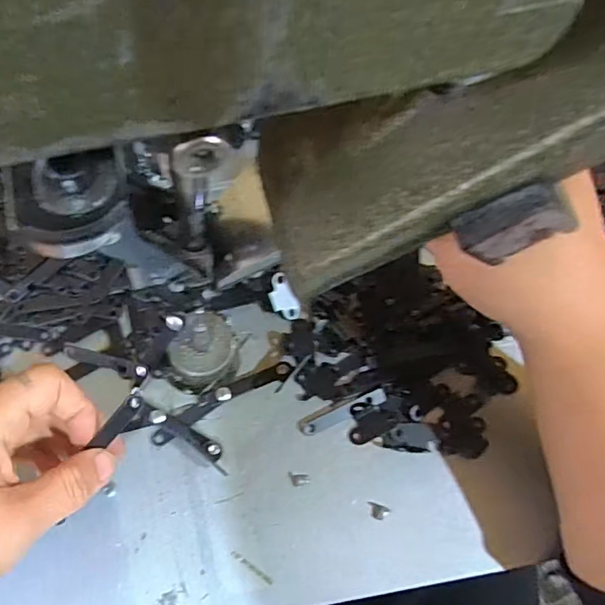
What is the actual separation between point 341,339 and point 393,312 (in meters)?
0.034

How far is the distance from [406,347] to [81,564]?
21.9 cm

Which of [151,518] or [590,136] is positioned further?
[151,518]

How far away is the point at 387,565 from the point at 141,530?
0.135m

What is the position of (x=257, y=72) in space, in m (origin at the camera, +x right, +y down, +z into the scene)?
(-0.007, -0.032, 0.083)

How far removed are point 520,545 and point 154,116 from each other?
30.9 cm

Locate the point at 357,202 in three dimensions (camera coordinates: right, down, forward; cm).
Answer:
(1.3, -2.5, 15.1)

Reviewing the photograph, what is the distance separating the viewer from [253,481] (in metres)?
0.283

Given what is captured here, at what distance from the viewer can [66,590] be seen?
24.4 centimetres

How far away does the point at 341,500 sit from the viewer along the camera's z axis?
0.949 feet

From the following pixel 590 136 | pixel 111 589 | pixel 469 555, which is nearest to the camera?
pixel 590 136

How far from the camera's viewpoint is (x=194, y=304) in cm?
32.0

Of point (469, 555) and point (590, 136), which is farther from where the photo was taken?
point (469, 555)

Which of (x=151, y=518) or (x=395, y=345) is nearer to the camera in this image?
(x=151, y=518)

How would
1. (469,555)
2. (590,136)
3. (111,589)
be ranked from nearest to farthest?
(590,136) < (111,589) < (469,555)

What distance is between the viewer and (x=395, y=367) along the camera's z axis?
1.038ft

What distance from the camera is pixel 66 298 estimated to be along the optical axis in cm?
30.1

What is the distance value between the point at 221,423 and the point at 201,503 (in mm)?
46

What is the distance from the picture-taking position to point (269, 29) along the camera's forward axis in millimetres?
78

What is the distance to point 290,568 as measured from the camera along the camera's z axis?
10.61 inches

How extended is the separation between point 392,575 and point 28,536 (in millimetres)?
192

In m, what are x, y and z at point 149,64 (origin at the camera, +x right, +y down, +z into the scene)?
(-0.021, -0.032, 0.075)

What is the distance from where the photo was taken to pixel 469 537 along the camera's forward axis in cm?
29.3
